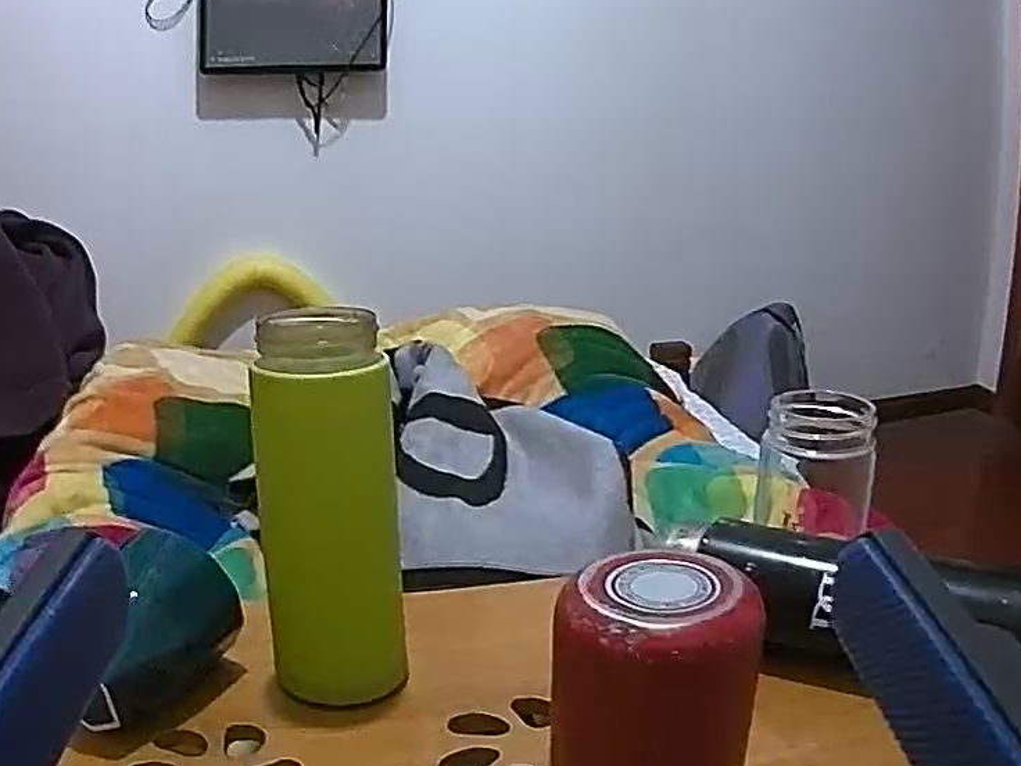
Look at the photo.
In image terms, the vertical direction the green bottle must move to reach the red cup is down.
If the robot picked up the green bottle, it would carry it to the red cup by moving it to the right in the frame.
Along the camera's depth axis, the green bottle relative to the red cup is farther.
